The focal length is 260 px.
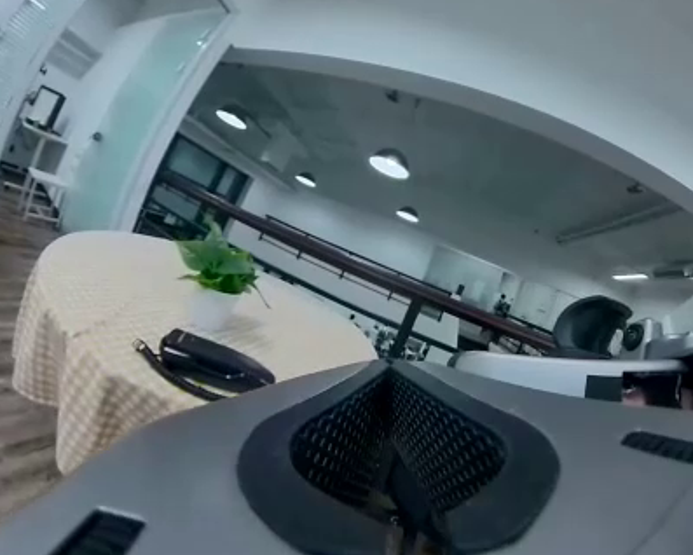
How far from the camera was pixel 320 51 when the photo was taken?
4.542ft

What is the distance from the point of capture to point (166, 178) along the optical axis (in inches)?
69.01

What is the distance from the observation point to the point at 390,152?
2778 mm

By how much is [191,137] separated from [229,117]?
1.527 meters

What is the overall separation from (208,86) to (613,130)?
18.815 ft

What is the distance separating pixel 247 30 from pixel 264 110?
346.4 centimetres

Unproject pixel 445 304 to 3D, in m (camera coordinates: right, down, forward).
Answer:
(0.484, 0.144, 1.251)

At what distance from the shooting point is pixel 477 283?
6041mm

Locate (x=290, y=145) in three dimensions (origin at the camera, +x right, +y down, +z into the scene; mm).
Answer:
(-1191, -2602, 4890)

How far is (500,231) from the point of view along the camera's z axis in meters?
5.441

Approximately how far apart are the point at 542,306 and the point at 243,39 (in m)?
7.577

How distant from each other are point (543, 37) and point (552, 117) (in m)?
0.669

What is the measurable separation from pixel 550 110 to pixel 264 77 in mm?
4778

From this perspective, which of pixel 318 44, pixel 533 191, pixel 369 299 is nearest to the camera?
pixel 318 44

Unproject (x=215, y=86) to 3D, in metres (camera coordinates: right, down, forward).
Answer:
(-2.577, -3.396, 3.952)

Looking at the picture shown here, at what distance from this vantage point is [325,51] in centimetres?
137.5

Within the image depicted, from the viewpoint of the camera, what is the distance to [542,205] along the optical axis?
4.258 metres

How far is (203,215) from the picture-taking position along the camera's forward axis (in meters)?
5.763

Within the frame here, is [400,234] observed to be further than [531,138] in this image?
Yes

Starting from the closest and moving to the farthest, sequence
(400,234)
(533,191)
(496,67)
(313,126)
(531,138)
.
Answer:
(496,67) < (531,138) < (533,191) < (313,126) < (400,234)

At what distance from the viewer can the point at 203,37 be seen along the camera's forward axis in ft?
4.647

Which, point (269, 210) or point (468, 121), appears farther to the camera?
point (269, 210)

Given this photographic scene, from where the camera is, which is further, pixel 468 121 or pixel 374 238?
pixel 374 238
